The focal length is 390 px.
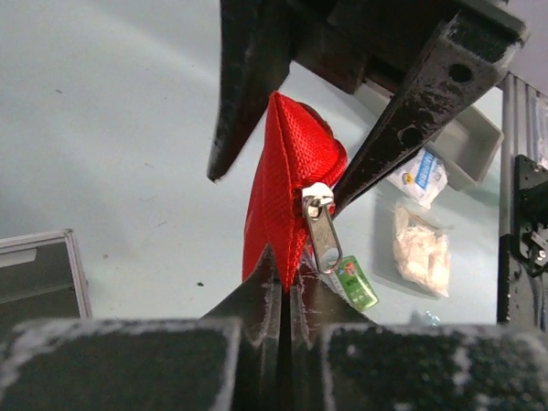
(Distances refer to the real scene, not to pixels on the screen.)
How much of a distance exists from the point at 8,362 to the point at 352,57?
0.546 ft

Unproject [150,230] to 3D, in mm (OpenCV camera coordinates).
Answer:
(-120, 24, 391)

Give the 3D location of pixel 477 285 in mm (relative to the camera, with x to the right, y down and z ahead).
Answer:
(269, 105, 506)

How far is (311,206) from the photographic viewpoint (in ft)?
0.367

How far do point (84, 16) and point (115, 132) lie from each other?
0.163 metres

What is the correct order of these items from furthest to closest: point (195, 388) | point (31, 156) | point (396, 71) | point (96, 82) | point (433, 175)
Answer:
point (433, 175) → point (96, 82) → point (31, 156) → point (396, 71) → point (195, 388)

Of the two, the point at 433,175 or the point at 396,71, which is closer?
the point at 396,71

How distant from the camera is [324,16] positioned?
6.29 inches

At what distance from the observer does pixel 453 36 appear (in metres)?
0.109

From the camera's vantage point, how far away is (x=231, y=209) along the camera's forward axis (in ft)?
1.411

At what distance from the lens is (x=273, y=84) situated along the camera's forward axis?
0.194 meters

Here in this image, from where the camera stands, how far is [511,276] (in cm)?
52.8

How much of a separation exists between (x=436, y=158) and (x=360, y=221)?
161mm

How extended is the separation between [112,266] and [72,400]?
361 mm

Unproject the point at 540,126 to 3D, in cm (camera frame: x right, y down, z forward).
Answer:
(50.0, -14.8, 70.9)

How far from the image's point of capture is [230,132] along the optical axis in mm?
184

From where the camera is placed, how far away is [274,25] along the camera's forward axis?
16.0 cm

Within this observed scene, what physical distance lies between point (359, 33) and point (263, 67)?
4.4 centimetres

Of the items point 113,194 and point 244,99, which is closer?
point 244,99

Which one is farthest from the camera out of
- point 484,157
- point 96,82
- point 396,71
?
point 484,157

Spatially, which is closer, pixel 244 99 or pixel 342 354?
pixel 342 354

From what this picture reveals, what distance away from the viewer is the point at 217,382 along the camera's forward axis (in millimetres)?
35

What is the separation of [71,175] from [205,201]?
13.0cm
